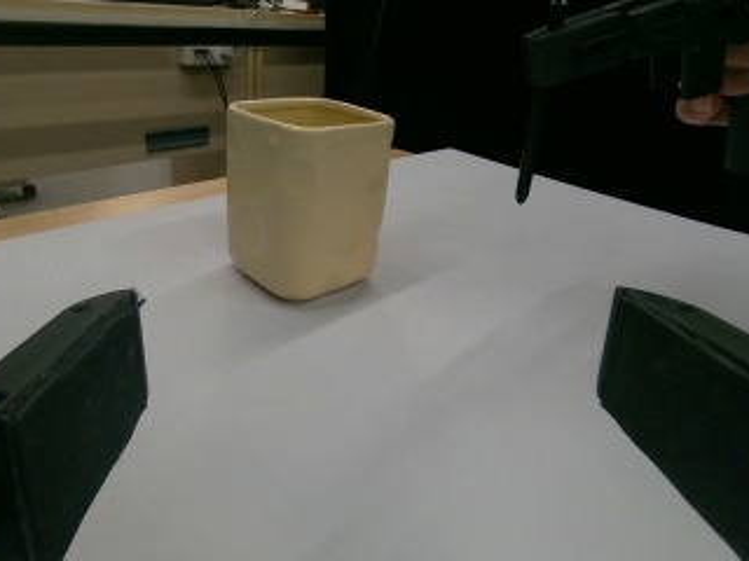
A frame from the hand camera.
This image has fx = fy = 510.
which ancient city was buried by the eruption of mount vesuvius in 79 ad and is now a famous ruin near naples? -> pompeii was buried by that eruption.
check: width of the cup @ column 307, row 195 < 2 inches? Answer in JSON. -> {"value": false}
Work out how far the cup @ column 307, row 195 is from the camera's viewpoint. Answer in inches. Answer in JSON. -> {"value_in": 10.9}
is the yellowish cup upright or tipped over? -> upright
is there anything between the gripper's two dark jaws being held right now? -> no, the gripper's jaws are open and not holding anything.
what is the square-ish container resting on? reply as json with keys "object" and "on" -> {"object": "square-ish container", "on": "white tabletop surface"}
